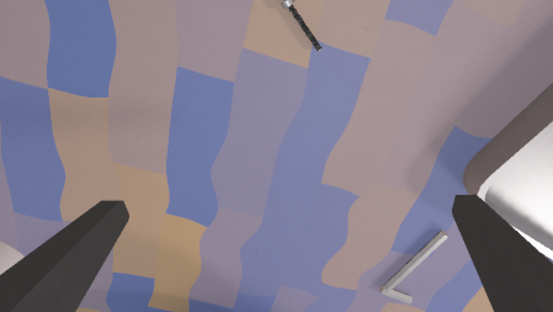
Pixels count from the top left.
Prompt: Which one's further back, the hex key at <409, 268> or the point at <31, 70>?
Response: hex key at <409, 268>

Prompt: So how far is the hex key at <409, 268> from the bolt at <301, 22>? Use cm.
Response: 16.8

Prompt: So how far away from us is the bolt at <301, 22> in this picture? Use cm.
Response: 14.4

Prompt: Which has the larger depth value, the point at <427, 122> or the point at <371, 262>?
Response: point at <371, 262>

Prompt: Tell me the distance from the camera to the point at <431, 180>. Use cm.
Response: 18.1

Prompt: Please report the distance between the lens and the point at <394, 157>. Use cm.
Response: 17.6

